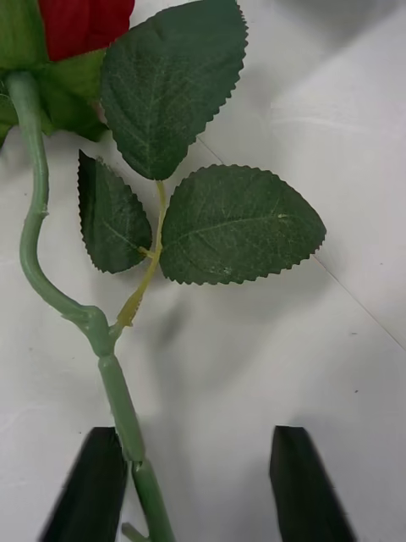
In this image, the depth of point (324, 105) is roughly 0.144m.
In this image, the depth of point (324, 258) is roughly 0.129m.
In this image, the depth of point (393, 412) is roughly 0.118m.
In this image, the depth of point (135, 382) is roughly 0.117m.
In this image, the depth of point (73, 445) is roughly 0.112m.
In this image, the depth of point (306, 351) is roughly 0.122m.
